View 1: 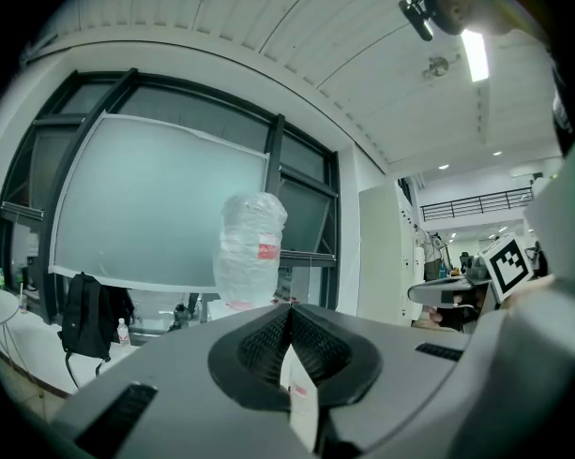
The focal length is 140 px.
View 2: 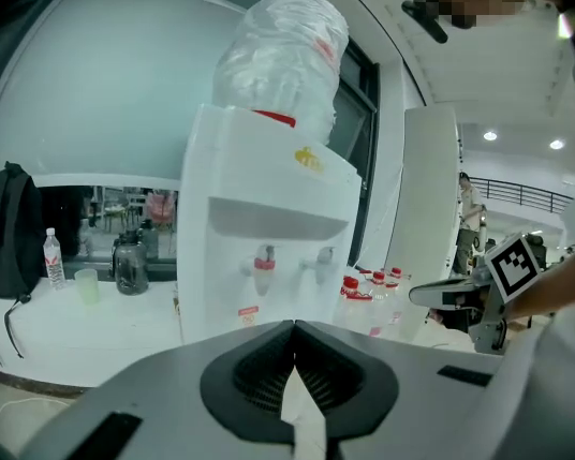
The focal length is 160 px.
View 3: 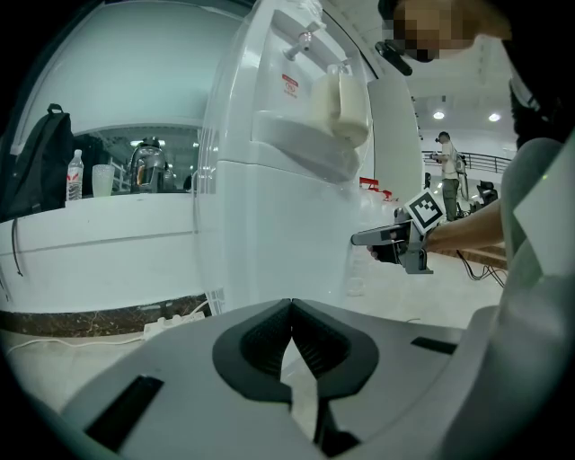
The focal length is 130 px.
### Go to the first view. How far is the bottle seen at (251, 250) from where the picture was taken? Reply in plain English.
The bottle seen at (251, 250) has a depth from the camera of 48.5 cm.

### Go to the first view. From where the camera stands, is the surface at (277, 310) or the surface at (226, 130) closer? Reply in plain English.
Of the surface at (277, 310) and the surface at (226, 130), the shallower in depth is the surface at (277, 310).

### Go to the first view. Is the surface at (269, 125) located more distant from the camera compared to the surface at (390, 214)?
Yep

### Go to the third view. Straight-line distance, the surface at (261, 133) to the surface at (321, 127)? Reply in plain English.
The distance separating the surface at (261, 133) and the surface at (321, 127) is roughly 6.9 cm.

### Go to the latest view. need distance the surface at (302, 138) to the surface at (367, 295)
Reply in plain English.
The distance from the surface at (302, 138) to the surface at (367, 295) is 64.3 cm.

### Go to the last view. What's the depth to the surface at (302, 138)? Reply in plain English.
Along the camera's viewing axis, the surface at (302, 138) is 13.6 cm out.

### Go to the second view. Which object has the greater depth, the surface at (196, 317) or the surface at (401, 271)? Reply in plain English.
Given the surface at (196, 317) and the surface at (401, 271), the farther one from the lens is the surface at (401, 271).

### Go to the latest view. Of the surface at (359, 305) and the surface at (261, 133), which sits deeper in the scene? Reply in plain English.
Between the surface at (359, 305) and the surface at (261, 133), the object deeper in the scene is the surface at (359, 305).

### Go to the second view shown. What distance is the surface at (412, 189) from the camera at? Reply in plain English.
The picture puts the surface at (412, 189) at a depth of 103.8 cm.

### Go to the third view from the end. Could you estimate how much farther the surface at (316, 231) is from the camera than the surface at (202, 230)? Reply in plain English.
Relative to the camera, the surface at (316, 231) is deeper than the surface at (202, 230) by 67.8 cm.

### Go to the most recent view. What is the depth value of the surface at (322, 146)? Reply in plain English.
The camera sees the surface at (322, 146) at a depth of 15.3 cm.

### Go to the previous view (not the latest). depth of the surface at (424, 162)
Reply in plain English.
From the lens, the surface at (424, 162) is about 96.0 cm away.

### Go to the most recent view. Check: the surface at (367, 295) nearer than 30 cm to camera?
Nope

